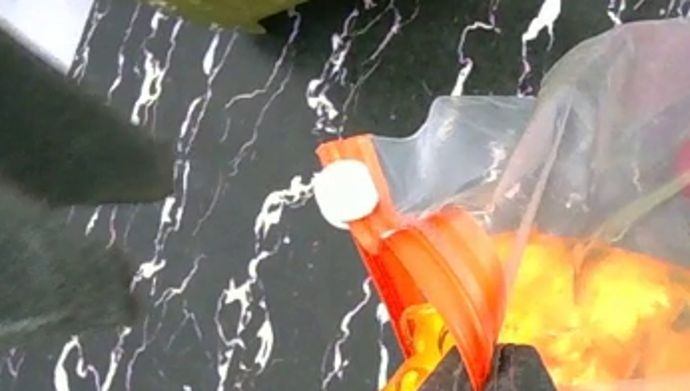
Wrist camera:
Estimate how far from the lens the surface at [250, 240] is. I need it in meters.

0.52 m.

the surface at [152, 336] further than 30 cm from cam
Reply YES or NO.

YES.

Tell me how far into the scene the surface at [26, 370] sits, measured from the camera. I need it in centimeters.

64 cm.

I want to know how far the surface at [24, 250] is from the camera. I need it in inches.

6 in.

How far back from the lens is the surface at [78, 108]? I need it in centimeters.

21 cm.

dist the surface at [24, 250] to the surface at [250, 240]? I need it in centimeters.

38 cm.

